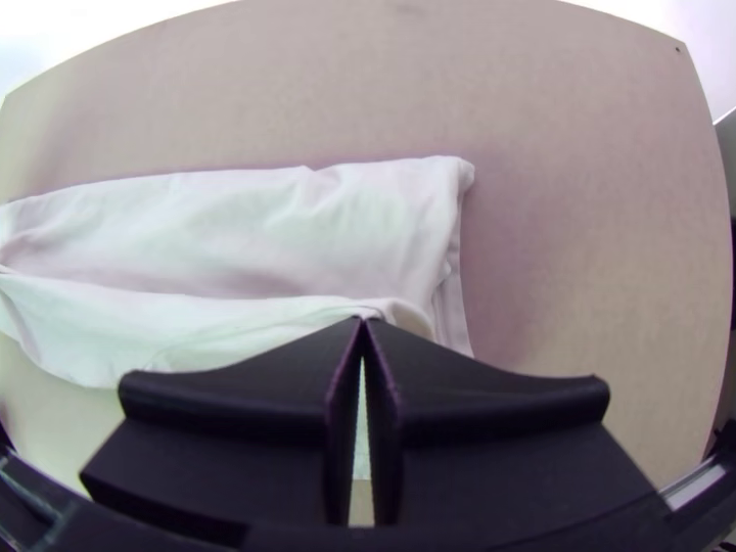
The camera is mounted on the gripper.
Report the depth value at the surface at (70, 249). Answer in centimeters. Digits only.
27
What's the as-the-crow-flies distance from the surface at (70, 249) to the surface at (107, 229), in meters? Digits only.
0.07
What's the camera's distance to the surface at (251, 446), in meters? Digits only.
0.04
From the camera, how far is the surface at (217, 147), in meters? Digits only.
0.26
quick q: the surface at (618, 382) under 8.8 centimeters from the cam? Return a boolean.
False
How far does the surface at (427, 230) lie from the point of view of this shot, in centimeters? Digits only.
20
